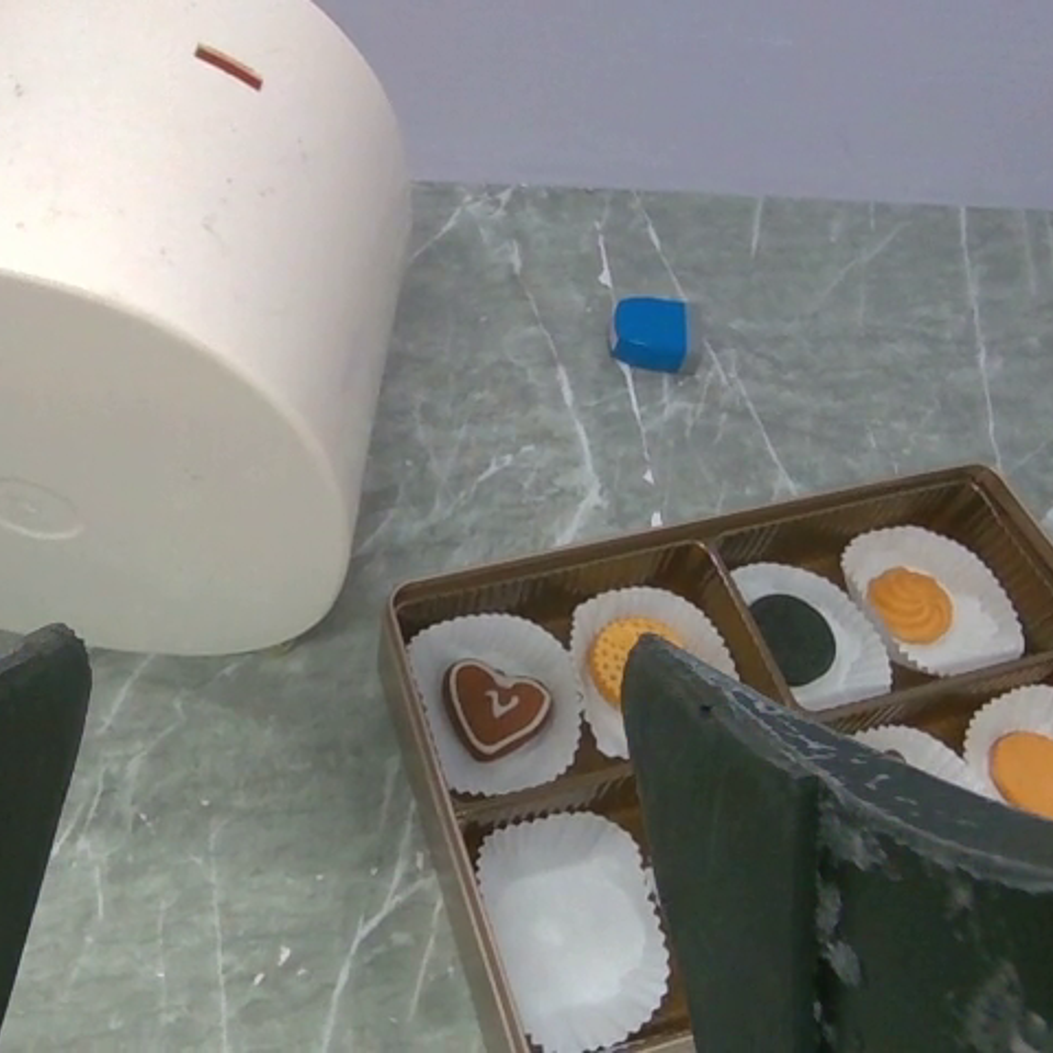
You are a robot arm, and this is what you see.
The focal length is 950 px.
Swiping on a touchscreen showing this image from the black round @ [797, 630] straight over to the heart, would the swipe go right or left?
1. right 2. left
2.
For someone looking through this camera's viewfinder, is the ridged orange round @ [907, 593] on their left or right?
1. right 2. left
1.
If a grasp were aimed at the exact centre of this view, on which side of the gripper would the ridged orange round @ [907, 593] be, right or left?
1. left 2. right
2.
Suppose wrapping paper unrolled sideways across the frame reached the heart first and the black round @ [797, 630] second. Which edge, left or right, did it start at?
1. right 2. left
2.
